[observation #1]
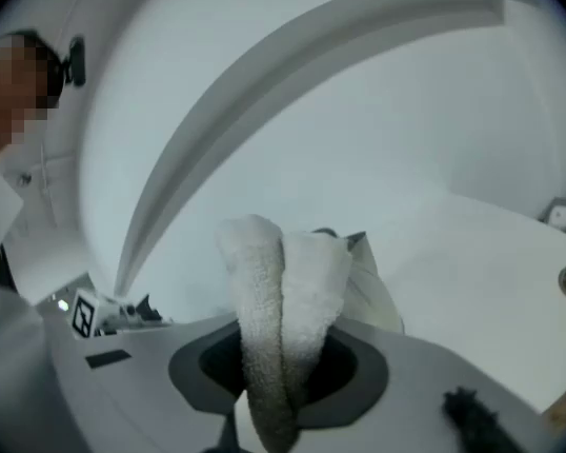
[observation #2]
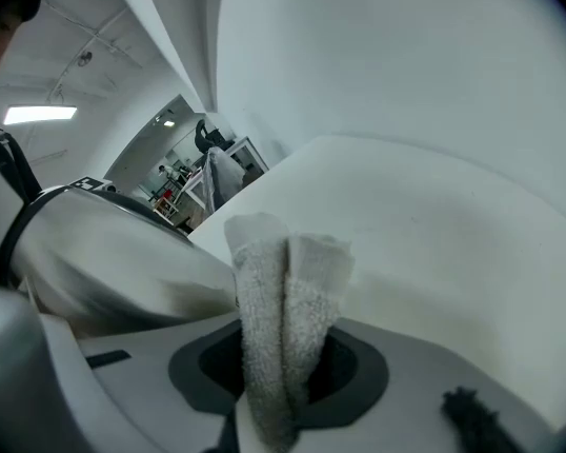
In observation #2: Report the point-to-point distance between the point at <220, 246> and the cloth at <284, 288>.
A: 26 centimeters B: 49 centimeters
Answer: A
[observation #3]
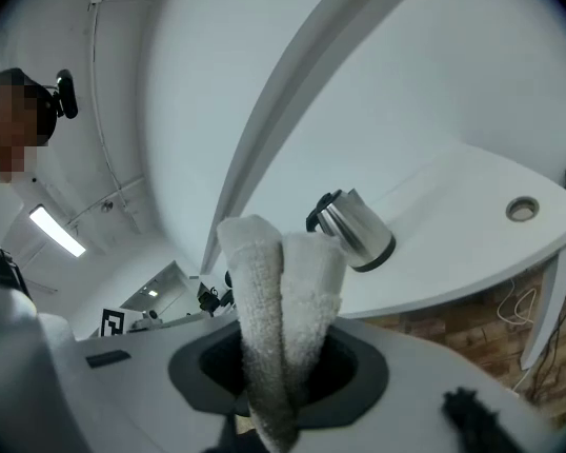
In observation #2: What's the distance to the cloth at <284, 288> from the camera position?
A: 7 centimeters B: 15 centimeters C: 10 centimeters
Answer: A
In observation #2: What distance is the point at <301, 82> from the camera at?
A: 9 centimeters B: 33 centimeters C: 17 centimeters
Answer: B
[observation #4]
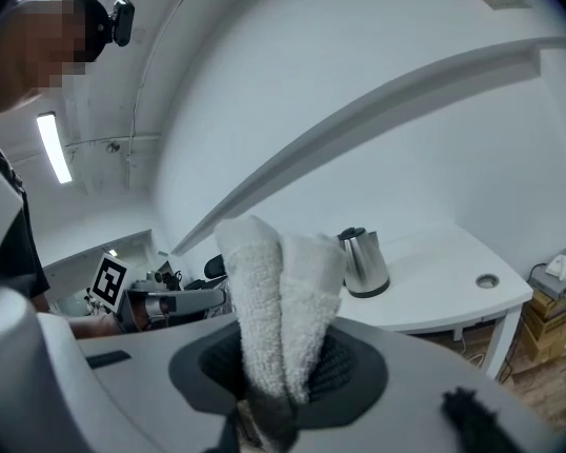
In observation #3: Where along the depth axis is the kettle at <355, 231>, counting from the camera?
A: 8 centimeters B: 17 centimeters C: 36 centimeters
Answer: C
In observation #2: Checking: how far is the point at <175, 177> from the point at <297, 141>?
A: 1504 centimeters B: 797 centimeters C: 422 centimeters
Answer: C
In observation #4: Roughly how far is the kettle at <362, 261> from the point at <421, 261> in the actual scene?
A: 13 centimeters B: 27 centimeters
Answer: B
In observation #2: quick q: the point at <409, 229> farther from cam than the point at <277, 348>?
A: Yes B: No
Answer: A
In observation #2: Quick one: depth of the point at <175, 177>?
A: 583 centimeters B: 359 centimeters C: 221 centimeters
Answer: B
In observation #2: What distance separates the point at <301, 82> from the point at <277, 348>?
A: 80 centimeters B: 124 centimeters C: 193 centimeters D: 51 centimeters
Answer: D
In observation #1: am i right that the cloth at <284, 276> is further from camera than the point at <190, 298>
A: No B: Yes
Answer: A
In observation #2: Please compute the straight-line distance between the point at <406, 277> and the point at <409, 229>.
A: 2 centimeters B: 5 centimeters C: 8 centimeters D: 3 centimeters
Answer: B
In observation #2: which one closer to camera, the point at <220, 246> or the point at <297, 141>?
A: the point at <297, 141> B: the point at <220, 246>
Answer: B
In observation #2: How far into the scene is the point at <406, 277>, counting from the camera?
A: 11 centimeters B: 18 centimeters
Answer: A
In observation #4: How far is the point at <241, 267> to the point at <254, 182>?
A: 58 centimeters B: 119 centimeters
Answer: B
